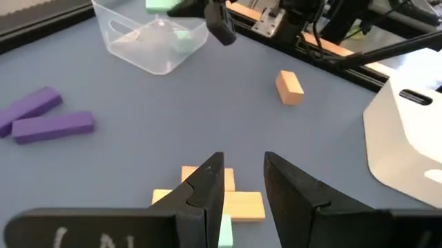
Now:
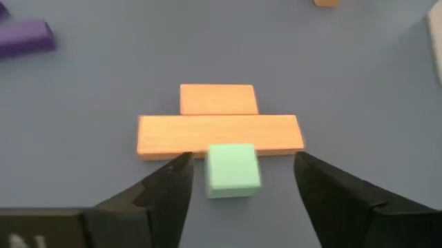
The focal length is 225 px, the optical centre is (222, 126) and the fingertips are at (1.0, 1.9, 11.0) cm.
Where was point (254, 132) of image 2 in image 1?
[231, 205]
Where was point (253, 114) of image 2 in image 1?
[231, 190]
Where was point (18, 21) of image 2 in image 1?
[73, 113]
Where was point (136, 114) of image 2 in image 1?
[150, 186]
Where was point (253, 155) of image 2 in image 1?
[230, 222]
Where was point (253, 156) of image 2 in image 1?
[230, 222]
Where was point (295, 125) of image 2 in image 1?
[260, 200]
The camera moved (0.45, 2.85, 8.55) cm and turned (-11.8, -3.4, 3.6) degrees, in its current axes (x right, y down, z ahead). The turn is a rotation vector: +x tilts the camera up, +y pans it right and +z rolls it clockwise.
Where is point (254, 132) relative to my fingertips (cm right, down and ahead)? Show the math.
In image 1: (231, 205)
Lens distortion: small
Corrected for the turn = (231, 205) rotated by (11.8, 3.4, -3.6) degrees = (247, 155)
Parallax in y = 155 - 132 = 23 px
Pixels from centre = 155 - 126 = 29 px
Depth = (focal length * move down - pixels from centre * move ahead) / parallax = (225 * 2.85 - 29 * 8.55) / 23 = (641.25 - 247.95) / 23 = 393.3 / 23 = 17.1 cm
Right of the camera = (x - centre x) * depth / focal length = (254 - 222) * 17.1 / 225 = 2.4 cm
Down from the camera = (y - centre y) * depth / focal length = (132 - 126) * 17.1 / 225 = 0.5 cm
From the fingertips = (right, down, depth) - fingertips = (2.4, 0.5, 17.1) - (1.0, 1.9, 11.0) = (1.4, -1.4, 6.1) cm
Between the fingers? no
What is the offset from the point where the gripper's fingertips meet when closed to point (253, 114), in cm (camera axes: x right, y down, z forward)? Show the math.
In image 1: (231, 190)
Lens distortion: small
Corrected for the turn = (231, 190) rotated by (11.8, 3.4, -3.6) degrees = (246, 141)
Parallax in y = 141 - 114 = 27 px
Pixels from centre = 141 - 126 = 15 px
Depth = (focal length * move down - pixels from centre * move ahead) / parallax = (225 * 2.85 - 15 * 8.55) / 27 = (641.25 - 128.25) / 27 = 513 / 27 = 19.0 cm
Right of the camera = (x - centre x) * depth / focal length = (253 - 222) * 19.0 / 225 = 2.6 cm
Down from the camera = (y - centre y) * depth / focal length = (114 - 126) * 19.0 / 225 = -1.0 cm
From the fingertips = (right, down, depth) - fingertips = (2.6, -1.0, 19.0) - (1.0, 1.9, 11.0) = (1.6, -2.9, 8.0) cm
Between the fingers? no
